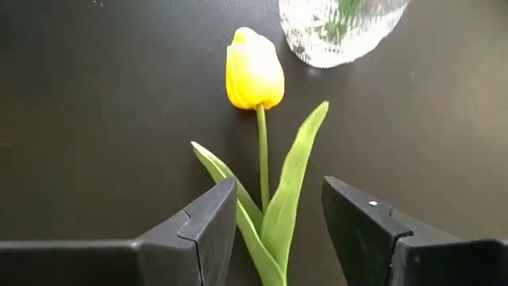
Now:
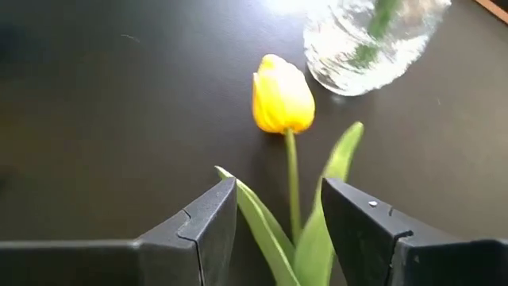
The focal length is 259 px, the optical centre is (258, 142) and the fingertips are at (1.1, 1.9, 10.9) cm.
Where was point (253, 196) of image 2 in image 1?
[226, 171]
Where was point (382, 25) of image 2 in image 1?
[354, 4]
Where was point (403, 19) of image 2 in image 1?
out of view
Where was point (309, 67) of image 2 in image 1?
[285, 35]
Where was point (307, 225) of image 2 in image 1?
[274, 197]
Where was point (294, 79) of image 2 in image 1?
[265, 56]
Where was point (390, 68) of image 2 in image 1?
[362, 43]
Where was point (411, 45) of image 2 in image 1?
[385, 20]
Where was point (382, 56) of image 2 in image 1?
[355, 31]
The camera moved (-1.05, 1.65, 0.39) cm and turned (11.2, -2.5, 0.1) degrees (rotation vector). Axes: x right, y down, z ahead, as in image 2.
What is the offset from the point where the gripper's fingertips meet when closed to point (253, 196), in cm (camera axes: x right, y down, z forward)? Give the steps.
Same point in image 1: (226, 171)
Lens distortion: small
Without the rotation = (226, 171) rotated by (-11.2, 2.5, -0.1) degrees = (236, 224)
Shift in y = 224 - 196 = 28 px
Pixels from centre = 224 - 142 = 82 px
Depth = (focal length * move down - pixels from centre * move ahead) / shift = (259 * 1.65 - 82 * 0.39) / 28 = (427.35 - 31.98) / 28 = 395.37 / 28 = 14.1 cm
Right of the camera = (x - centre x) * depth / focal length = (253 - 258) * 14.1 / 259 = -0.3 cm
Down from the camera = (y - centre y) * depth / focal length = (196 - 142) * 14.1 / 259 = 2.9 cm
From the fingertips = (right, down, depth) - fingertips = (-0.3, 2.9, 14.1) - (1.1, 1.9, 10.9) = (-1.4, 1.0, 3.2) cm
If I closed now, would that point be between the fingertips? no
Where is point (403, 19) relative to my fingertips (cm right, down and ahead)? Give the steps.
Same point in image 1: out of view, so can't triangulate
Depth ~ 13.2 cm
Right of the camera ~ 7.5 cm
Down from the camera ~ -6.4 cm
From the fingertips = (right, down, depth) - fingertips = (7.5, -6.4, 13.2) - (1.1, 1.9, 10.9) = (6.4, -8.3, 2.3) cm
If I closed now, would that point be between the fingertips? no
